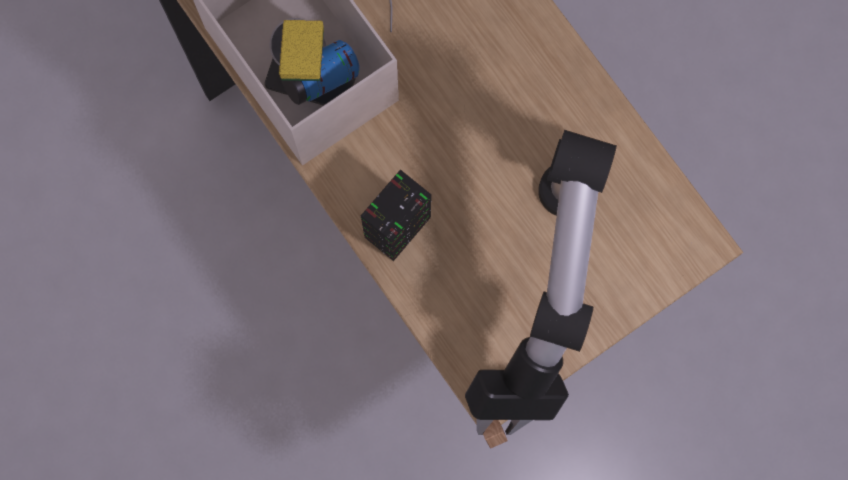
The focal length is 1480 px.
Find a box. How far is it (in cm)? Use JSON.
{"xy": [396, 215], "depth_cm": 232.7}
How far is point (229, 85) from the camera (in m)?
3.479
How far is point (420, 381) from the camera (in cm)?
336.2
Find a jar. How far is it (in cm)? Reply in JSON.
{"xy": [332, 73], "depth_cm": 240.4}
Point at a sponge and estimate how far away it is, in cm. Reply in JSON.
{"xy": [301, 50], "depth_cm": 237.4}
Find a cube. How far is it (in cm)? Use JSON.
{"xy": [495, 434], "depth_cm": 228.4}
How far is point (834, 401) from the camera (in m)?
3.356
